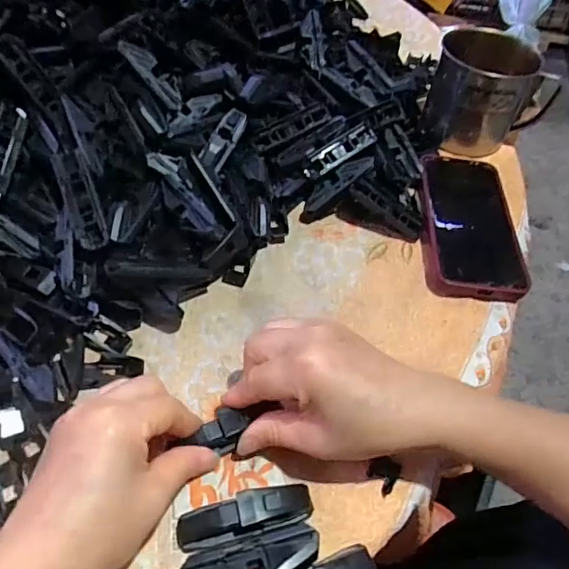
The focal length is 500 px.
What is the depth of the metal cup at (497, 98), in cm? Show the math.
Edge pixels: (428, 91), (560, 90)
Real size ≈ 12.9 cm
Size in pixels = √((560 - 428)² + (91 - 90)²) = 132 px
Distance from the camera = focal length × real size / size in pixels = 500 × 12.9 / 132 = 48.9 cm
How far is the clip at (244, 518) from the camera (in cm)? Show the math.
Edge pixels: (175, 533), (310, 495)
Real size ≈ 7.9 cm
Size in pixels = √((310 - 175)² + (533 - 495)²) = 140 px
Distance from the camera = focal length × real size / size in pixels = 500 × 7.9 / 140 = 28.2 cm
